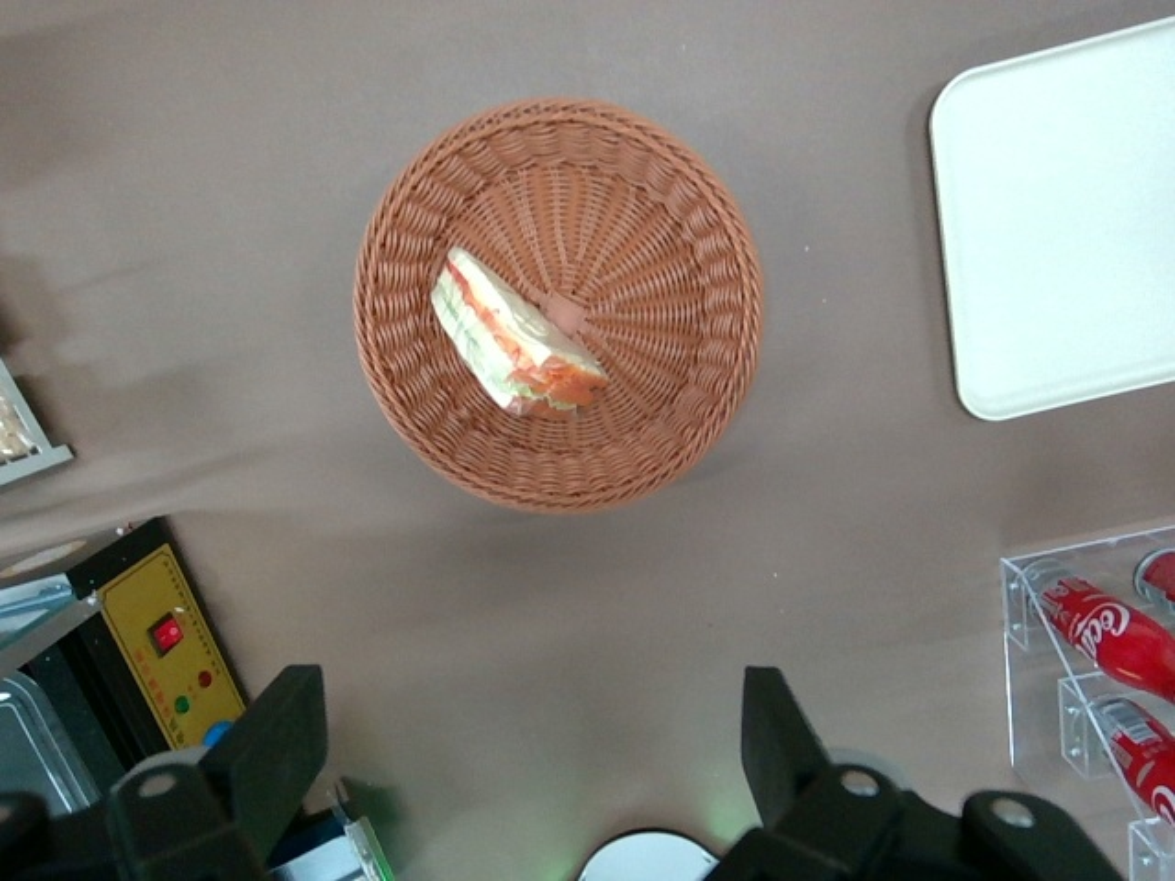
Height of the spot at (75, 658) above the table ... 131 mm.
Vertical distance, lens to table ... 572 mm.
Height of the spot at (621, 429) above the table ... 16 mm.
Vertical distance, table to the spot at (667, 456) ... 50 mm.
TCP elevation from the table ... 429 mm.
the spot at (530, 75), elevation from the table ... 0 mm.
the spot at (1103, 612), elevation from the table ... 90 mm.
